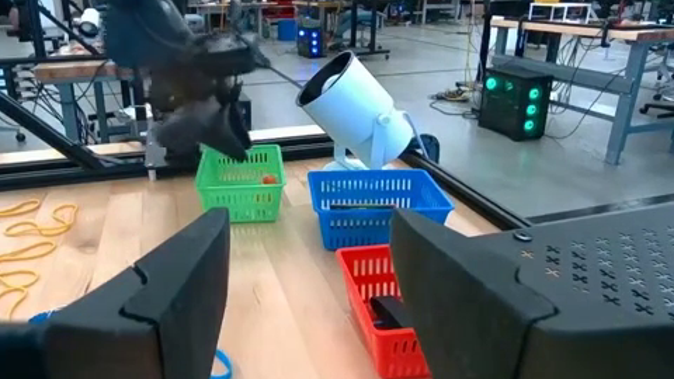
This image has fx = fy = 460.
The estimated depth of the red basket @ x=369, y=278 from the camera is 42 cm.
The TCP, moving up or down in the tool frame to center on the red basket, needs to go 20 cm down.
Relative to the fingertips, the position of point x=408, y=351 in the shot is lower.
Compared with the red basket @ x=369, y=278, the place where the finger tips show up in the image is higher.
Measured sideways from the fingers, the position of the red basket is 8 cm to the right.
